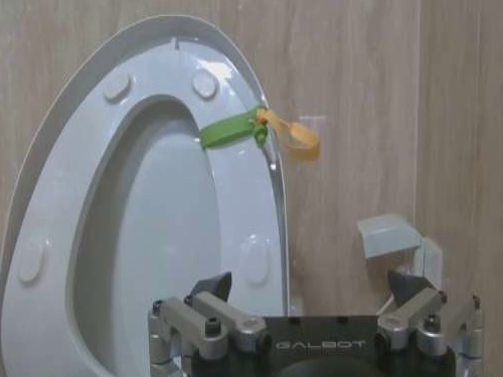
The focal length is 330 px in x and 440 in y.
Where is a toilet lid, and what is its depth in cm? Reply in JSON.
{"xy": [127, 214], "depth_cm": 49.0}
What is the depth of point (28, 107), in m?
0.764
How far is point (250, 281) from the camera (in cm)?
41.5
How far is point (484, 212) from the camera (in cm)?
49.7
